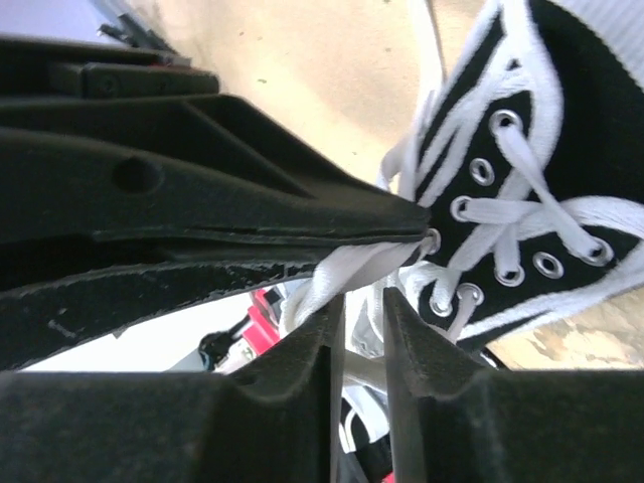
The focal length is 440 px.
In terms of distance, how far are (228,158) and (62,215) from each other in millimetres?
48

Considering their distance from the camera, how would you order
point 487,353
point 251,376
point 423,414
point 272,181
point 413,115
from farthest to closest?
1. point 487,353
2. point 413,115
3. point 272,181
4. point 251,376
5. point 423,414

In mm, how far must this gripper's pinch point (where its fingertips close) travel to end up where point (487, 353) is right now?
199

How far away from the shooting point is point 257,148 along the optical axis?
0.146 m

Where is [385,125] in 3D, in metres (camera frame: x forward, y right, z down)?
(0.243, 0.036, -0.065)

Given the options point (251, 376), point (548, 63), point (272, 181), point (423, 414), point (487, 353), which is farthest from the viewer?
point (487, 353)

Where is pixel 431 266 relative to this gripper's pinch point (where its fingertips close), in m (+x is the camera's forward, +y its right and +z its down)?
(0.003, 0.024, -0.009)

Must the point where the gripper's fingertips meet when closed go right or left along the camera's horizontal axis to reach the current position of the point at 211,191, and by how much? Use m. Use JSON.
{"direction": "left", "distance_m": 0.039}

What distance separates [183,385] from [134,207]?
70mm

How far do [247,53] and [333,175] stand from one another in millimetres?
240

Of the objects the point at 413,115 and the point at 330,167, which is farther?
the point at 413,115

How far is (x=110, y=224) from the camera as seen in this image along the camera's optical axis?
9.6cm

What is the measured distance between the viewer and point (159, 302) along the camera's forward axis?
109 millimetres

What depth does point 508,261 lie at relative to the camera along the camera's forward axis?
129 mm

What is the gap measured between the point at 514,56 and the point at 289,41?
20.2 centimetres

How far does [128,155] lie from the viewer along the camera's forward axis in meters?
0.092

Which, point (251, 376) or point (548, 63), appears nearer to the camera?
point (251, 376)

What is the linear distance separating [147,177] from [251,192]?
22mm

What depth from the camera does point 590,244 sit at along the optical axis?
0.348 ft

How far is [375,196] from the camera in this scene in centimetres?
13.3

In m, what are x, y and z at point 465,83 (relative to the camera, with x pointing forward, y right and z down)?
(0.119, 0.040, -0.044)

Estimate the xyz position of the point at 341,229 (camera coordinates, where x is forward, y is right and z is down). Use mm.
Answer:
(118, 5, -3)

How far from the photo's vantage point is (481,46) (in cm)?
11.1

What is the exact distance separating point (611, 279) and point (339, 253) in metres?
0.072

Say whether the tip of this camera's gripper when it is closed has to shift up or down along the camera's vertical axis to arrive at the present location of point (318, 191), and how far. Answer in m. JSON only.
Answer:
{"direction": "up", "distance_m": 0.032}

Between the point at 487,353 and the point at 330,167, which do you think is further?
the point at 487,353

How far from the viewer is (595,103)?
0.306 ft
